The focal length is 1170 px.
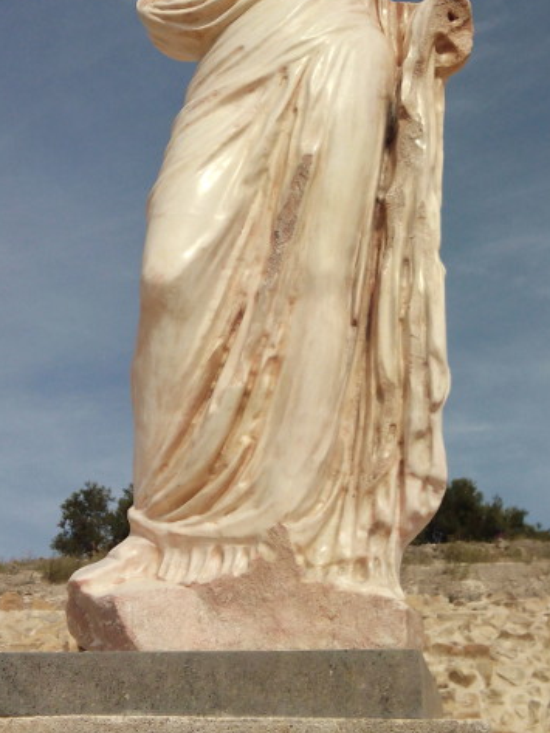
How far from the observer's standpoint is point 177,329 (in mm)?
3577

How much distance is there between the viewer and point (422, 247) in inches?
151

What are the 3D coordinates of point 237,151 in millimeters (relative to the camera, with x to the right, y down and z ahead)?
(-120, -696, 3774)

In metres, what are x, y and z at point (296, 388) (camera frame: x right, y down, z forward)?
(0.07, 0.07, 3.56)

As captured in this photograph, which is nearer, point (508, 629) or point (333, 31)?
point (333, 31)

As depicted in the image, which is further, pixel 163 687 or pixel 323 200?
pixel 323 200

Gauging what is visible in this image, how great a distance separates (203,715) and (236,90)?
6.64 ft

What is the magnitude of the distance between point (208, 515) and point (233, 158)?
115cm

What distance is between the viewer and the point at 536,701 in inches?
303

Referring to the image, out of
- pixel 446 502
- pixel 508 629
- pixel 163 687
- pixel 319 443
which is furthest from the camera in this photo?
pixel 446 502

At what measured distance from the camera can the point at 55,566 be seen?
14.7 meters

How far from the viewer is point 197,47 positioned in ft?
13.9

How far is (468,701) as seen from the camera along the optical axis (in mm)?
7792

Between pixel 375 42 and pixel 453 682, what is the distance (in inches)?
200

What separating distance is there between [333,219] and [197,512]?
39.9 inches

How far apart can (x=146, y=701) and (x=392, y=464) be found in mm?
1120

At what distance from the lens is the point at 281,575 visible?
11.0 feet

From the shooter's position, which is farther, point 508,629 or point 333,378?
point 508,629

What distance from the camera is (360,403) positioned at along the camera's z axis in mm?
3744

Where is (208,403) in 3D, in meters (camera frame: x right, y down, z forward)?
(-0.20, 0.11, 3.56)

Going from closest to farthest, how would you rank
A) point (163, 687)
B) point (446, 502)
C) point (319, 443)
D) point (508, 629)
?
point (163, 687), point (319, 443), point (508, 629), point (446, 502)

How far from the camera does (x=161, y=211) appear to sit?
367 centimetres

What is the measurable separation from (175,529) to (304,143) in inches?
51.5
